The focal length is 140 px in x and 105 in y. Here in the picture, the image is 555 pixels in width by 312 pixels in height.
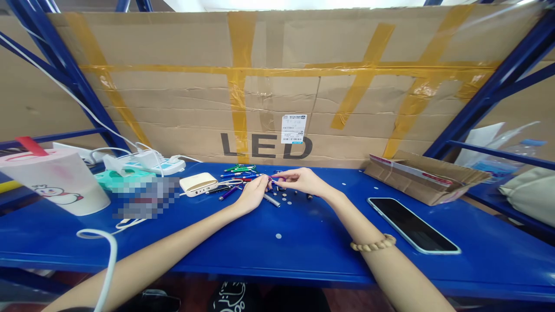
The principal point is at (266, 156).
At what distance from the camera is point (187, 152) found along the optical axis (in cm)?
54.0

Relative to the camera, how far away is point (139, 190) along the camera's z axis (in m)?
0.332

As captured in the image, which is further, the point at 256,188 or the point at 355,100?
the point at 355,100

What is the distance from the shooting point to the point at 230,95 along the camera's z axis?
15.80 inches

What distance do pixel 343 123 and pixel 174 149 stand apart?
62.3 centimetres

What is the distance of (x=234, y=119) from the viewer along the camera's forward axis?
1.474ft

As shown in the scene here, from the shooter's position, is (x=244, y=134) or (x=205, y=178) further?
(x=244, y=134)

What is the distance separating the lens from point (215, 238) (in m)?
0.242

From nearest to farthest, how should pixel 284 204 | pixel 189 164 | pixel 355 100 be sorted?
1. pixel 284 204
2. pixel 355 100
3. pixel 189 164

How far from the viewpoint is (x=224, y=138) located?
1.636 ft

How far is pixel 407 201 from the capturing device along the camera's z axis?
374 millimetres

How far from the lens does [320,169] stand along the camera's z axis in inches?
21.01

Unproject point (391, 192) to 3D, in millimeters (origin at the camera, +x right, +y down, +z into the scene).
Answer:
(368, 139, 401)

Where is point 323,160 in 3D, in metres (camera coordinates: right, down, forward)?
(0.216, 0.018, 0.518)

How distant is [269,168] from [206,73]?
426 mm

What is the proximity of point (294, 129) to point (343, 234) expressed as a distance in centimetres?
37.6

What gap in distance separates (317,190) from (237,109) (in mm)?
376

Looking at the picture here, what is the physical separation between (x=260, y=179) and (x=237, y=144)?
0.836 ft

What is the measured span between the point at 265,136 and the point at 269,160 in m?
0.128

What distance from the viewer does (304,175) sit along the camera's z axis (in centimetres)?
29.2

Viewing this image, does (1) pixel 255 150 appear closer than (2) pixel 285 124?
No

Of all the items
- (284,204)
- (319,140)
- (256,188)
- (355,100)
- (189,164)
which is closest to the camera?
(256,188)

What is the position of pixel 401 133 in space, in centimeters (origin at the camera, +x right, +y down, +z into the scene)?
(44.8, -10.1, 45.2)
